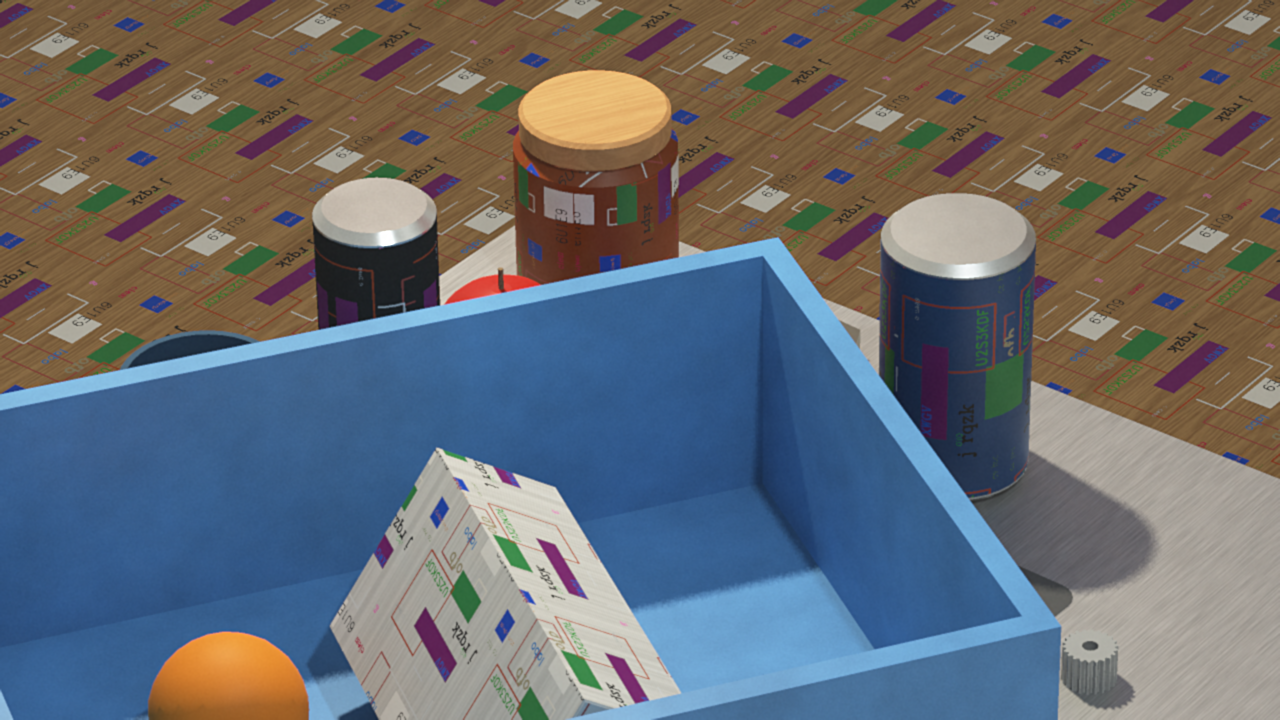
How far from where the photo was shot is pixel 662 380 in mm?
2243

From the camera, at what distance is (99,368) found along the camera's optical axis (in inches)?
158.54

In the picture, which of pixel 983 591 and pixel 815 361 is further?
pixel 815 361

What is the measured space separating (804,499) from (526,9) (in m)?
2.283

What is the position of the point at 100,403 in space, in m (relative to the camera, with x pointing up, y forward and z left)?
(-0.018, 2.150, 0.221)

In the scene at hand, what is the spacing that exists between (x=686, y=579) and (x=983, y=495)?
0.142 m

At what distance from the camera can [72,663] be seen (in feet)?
7.173

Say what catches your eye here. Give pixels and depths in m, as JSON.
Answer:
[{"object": "gear", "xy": [1089, 662], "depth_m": 2.156}, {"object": "can", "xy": [961, 332], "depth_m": 2.229}]

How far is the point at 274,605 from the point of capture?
221.9 cm

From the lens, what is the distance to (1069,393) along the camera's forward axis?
3982mm

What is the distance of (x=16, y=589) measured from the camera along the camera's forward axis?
2184 millimetres

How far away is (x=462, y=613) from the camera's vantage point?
2071mm

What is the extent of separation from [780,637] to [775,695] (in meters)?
0.225

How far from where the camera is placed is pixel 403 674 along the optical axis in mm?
2094

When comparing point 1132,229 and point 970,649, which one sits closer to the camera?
point 970,649

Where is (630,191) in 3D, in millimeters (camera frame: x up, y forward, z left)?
(76, 2369, 4)

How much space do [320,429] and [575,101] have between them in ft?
0.866

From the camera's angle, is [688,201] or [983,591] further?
[688,201]
